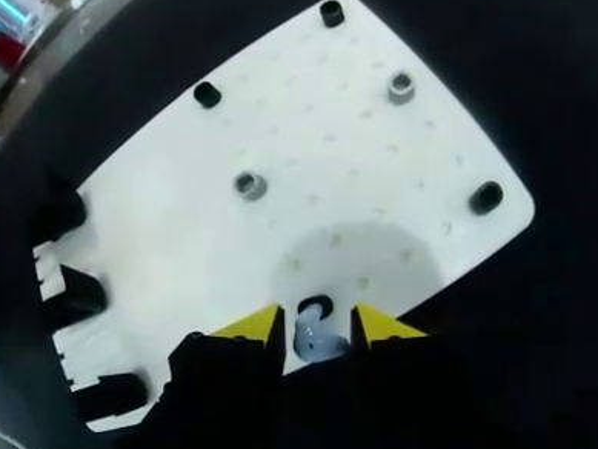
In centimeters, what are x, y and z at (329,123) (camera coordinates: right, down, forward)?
(1.3, -4.5, 14.0)

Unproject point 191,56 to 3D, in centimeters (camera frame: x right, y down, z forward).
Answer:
(-7.3, -10.8, 18.5)

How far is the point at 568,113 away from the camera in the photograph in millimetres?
110

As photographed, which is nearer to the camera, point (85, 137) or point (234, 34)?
point (234, 34)

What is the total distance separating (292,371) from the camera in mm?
134

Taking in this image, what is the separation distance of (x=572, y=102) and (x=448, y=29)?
7.6 cm

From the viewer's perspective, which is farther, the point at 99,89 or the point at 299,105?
the point at 99,89

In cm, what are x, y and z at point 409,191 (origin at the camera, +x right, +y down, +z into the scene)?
(4.4, -1.3, 12.5)

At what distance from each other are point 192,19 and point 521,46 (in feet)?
0.71

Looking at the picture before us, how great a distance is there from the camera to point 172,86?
18.4 cm

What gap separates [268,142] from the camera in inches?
5.85

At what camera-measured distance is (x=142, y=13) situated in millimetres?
221

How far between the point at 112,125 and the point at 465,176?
0.22m

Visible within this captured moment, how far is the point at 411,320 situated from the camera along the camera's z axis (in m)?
0.12

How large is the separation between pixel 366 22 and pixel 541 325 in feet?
0.56

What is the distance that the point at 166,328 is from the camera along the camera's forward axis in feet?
0.50

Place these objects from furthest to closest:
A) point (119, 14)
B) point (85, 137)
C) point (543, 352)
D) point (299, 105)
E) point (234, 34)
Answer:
point (119, 14) > point (85, 137) > point (234, 34) > point (299, 105) > point (543, 352)

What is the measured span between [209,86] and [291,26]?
0.185ft

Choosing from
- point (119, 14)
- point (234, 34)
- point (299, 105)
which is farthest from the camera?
point (119, 14)

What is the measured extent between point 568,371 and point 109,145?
29.2cm

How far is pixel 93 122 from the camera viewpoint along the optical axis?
208mm

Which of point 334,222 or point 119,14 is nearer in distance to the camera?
point 334,222

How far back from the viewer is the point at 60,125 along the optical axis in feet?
0.75
